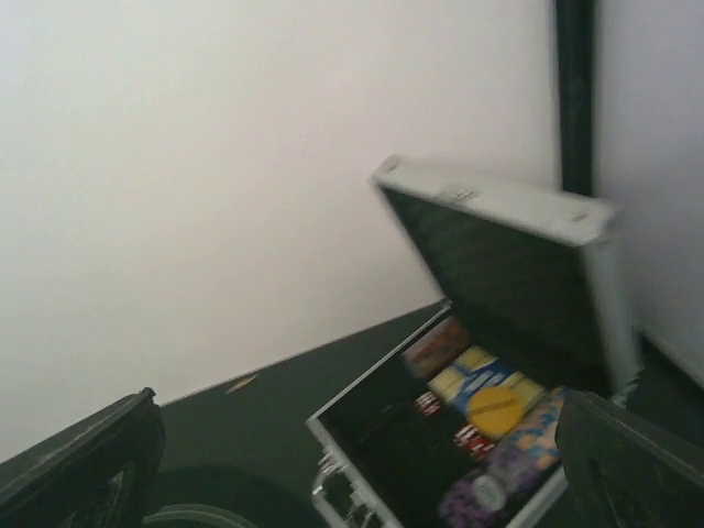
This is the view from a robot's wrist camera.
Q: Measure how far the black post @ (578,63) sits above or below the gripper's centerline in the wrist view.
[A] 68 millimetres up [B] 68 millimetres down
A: A
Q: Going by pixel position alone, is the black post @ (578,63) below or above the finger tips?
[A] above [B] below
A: A
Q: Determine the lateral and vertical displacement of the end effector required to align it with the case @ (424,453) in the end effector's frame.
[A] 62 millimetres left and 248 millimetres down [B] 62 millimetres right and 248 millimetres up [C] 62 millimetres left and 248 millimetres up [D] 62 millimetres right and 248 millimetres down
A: D
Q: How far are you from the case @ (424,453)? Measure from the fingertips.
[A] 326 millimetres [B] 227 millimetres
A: A
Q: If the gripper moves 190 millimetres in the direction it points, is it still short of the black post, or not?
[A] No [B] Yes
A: B
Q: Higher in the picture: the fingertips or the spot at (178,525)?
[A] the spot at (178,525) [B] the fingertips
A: B
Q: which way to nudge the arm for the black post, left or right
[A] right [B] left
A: A
